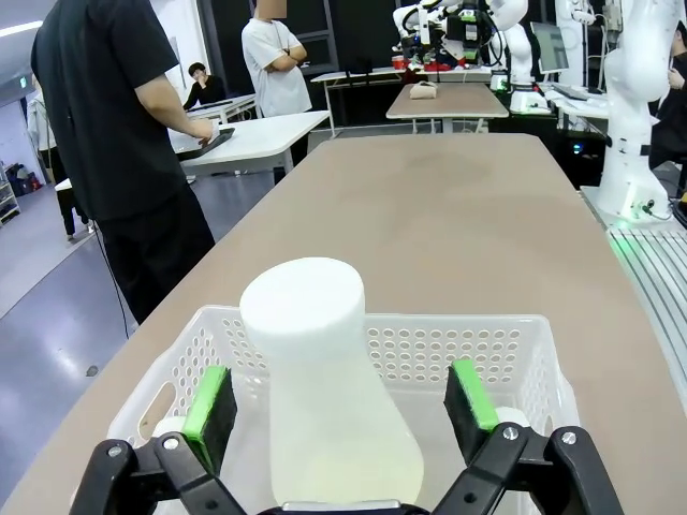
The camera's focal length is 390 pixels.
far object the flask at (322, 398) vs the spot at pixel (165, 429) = the flask at (322, 398)
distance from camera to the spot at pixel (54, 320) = 207 cm
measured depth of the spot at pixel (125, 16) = 71 cm
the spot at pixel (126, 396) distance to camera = 33 cm
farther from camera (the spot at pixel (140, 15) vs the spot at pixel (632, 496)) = the spot at pixel (140, 15)
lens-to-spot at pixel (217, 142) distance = 125 cm
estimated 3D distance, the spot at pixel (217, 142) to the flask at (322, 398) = 126 cm
